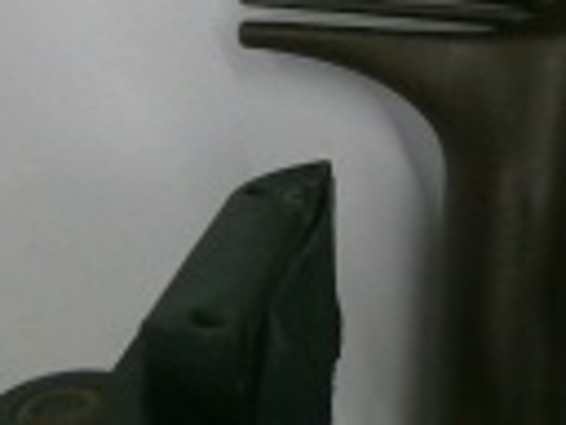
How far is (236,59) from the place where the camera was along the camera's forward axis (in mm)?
124

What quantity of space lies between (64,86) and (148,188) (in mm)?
16

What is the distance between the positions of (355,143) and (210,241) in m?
0.047

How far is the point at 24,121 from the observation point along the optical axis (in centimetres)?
12.7

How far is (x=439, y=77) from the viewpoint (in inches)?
4.01

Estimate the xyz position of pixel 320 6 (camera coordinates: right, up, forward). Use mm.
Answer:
(5, 26, 121)

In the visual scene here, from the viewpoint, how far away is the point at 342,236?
12.5cm

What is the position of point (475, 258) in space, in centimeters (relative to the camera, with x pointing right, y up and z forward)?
(2.0, -0.5, 9.8)

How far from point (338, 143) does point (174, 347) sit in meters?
0.061

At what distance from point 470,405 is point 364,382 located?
0.030 m

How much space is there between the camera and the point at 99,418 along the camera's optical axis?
0.065m

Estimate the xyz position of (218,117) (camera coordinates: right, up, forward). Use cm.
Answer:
(-0.8, 1.2, 12.5)

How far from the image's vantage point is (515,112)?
0.321 feet

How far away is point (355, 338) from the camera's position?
0.415ft

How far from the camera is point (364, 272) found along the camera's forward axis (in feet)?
0.412

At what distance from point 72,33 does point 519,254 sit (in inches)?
2.51

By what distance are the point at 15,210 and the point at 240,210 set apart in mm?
50

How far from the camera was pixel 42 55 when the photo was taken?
4.98 inches
